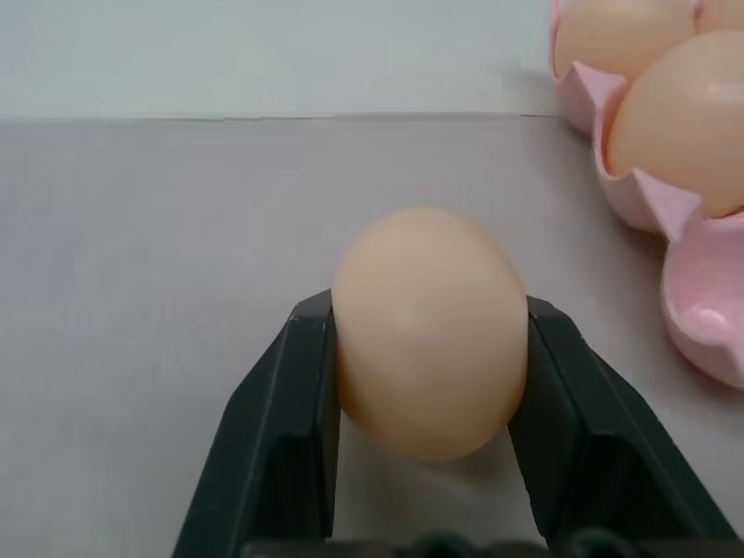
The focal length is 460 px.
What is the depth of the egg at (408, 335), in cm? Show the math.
Actual span ≈ 3.2 cm
Edges: (337, 341), (527, 327)
Span in pixels = √((527 − 337)² + (341 − 327)²) = 191 px
Depth = focal length × actual span / span in pixels = 460 × 3.2 / 191 = 7.7 cm
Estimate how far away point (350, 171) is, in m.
0.14
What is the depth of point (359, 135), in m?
0.15
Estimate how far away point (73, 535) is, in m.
0.08
